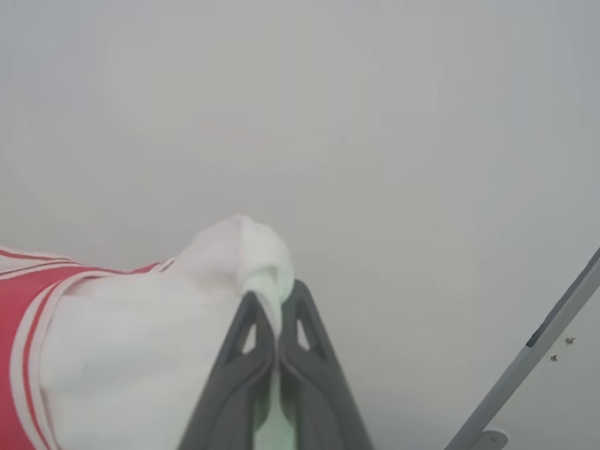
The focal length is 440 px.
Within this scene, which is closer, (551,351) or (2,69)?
(2,69)

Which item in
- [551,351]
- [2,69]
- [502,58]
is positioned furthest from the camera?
[551,351]

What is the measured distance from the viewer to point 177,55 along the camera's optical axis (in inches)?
18.20

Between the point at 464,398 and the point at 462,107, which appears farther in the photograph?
the point at 464,398

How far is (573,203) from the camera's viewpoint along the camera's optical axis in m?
0.48

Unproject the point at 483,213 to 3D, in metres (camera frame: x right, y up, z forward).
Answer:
(0.203, 0.014, 0.501)

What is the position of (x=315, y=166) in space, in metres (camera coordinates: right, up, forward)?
(0.017, 0.066, 0.501)

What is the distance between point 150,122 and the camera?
19.82 inches

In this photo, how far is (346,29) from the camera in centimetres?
42.7

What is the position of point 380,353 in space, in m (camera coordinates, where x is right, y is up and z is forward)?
(0.114, -0.182, 0.636)

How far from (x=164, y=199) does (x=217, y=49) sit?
20.5 cm

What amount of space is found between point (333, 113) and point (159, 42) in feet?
0.67

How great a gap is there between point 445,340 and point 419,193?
22.9cm

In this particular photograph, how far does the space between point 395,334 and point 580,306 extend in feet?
0.75

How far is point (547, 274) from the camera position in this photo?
1.751 ft

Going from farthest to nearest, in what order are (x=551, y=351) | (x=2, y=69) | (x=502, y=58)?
(x=551, y=351) → (x=2, y=69) → (x=502, y=58)

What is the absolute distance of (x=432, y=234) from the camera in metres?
0.52

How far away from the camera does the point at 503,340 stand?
59.5cm

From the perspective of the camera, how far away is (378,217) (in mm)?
521

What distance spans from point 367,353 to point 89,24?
553mm

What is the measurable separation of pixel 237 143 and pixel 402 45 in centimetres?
20.3

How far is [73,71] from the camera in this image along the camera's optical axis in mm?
486

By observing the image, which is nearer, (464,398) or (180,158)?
(180,158)
